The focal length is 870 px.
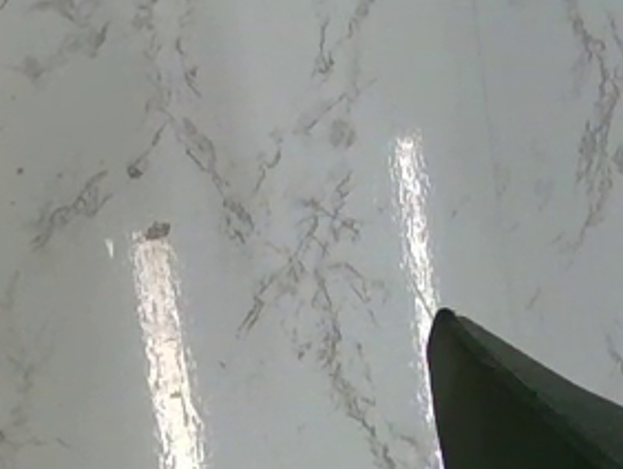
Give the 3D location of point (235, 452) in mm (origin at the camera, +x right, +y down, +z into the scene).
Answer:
(-32, 90, 358)

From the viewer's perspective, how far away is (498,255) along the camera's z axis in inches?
16.53

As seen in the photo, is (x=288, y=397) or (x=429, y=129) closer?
(x=288, y=397)

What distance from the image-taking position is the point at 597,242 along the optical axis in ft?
1.47

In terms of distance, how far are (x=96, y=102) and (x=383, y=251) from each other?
142 millimetres

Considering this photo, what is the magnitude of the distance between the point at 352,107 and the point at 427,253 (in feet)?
0.25

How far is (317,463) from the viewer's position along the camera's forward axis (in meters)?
0.38

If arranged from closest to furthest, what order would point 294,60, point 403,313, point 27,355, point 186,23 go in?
1. point 27,355
2. point 186,23
3. point 294,60
4. point 403,313

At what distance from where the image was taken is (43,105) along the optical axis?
1.053ft

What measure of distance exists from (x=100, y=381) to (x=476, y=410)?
233mm

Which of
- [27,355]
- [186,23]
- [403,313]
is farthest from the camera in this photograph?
[403,313]

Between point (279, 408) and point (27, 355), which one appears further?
point (279, 408)

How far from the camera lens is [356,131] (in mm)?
385

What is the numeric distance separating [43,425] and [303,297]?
0.394ft

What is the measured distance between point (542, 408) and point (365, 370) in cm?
28.6

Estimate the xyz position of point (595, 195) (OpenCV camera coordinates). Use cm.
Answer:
(14.0, -1.9, 44.7)

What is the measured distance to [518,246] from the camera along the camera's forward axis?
0.42 meters

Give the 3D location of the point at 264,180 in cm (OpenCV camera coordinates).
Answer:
(-2.0, -2.3, 36.4)

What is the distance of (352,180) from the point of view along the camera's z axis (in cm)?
38.3

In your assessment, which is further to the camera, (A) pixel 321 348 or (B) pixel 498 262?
(B) pixel 498 262

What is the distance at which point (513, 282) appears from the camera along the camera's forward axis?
424 millimetres

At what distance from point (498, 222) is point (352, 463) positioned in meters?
0.13

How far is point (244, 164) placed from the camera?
35.9 centimetres
